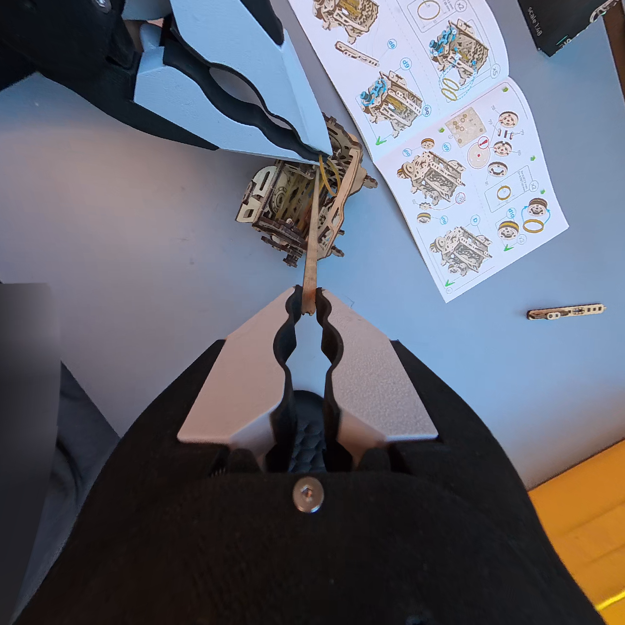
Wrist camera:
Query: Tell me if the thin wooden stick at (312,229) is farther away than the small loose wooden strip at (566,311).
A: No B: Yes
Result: A: No
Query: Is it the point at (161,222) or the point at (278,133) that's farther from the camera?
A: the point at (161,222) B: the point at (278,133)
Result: A: the point at (161,222)
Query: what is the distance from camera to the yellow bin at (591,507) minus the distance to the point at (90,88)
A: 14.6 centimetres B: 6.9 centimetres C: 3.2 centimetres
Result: A: 14.6 centimetres
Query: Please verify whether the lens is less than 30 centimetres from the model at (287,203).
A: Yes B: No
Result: A: Yes
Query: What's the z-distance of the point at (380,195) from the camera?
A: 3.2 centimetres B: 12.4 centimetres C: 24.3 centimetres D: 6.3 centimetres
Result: C: 24.3 centimetres
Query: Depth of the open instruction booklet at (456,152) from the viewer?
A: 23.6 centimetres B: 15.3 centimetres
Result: A: 23.6 centimetres
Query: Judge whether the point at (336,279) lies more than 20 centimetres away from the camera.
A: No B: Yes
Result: B: Yes
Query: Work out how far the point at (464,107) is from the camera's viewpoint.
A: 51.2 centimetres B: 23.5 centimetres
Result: B: 23.5 centimetres
